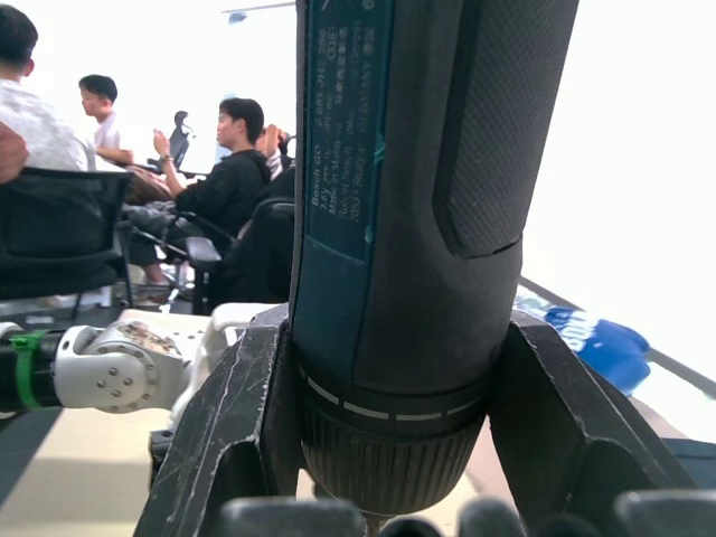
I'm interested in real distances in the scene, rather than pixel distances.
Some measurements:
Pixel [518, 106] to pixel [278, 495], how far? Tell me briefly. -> About 0.062 m.
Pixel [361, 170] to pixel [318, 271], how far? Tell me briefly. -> About 0.017 m.
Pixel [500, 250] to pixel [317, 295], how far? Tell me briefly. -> About 0.028 m.
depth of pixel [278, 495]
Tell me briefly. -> That's 0.061 m.
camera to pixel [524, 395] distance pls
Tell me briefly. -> It's about 0.071 m away.
